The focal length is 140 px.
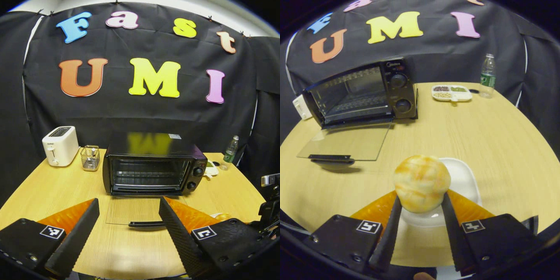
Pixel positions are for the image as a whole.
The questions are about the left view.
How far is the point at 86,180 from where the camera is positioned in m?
0.480

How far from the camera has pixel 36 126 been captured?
69.6 cm

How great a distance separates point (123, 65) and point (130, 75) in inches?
3.35

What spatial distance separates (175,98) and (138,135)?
46.4 centimetres

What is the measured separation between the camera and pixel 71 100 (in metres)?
0.701

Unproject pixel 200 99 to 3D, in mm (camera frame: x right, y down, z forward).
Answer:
(405, -311, 804)

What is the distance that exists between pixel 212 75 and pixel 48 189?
116.2 centimetres

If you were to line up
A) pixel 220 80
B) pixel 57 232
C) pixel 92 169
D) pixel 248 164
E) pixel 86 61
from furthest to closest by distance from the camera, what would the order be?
pixel 248 164, pixel 220 80, pixel 86 61, pixel 92 169, pixel 57 232

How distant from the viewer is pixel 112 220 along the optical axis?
31.9 centimetres

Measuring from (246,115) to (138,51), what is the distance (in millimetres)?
915

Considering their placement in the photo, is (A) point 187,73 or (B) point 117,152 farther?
(A) point 187,73

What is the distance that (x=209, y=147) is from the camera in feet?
2.971

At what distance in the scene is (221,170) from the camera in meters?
0.593

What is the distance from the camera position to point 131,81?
735 mm

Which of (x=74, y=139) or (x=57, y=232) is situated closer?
(x=57, y=232)

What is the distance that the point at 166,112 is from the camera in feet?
2.684

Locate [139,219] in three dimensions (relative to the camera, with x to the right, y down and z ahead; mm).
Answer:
(3, 264, 332)
